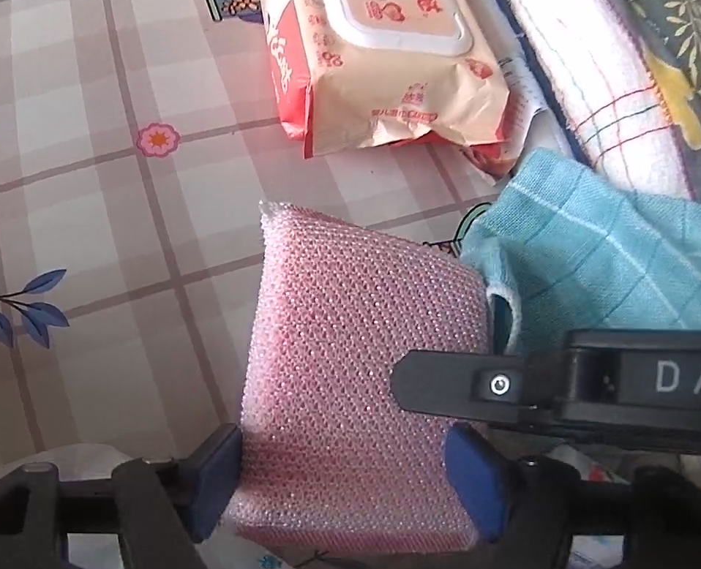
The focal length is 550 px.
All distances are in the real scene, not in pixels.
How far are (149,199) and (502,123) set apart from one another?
0.183 m

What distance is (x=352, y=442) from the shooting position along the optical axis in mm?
144

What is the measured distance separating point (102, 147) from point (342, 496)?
0.203m

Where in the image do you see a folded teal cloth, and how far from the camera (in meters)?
(596, 262), 0.255 meters

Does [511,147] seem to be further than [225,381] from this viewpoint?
Yes

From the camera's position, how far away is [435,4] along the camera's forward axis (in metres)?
0.265

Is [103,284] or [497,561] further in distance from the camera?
[103,284]

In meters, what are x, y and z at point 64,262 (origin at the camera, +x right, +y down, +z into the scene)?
(-0.127, -0.010, 0.220)

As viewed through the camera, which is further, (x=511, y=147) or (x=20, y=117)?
(x=511, y=147)

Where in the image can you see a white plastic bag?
[77, 458]

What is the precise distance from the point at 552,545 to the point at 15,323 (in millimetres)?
221

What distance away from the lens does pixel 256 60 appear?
0.954ft

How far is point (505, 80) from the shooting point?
27.9cm

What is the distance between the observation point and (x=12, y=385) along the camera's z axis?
195mm

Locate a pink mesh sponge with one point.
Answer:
[353,385]

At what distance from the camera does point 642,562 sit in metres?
0.061

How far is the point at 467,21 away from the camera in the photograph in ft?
0.891

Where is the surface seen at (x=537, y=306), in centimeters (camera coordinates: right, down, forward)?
(9.1, 1.0, 25.7)

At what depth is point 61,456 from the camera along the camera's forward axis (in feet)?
0.597

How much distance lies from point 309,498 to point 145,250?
0.145 metres
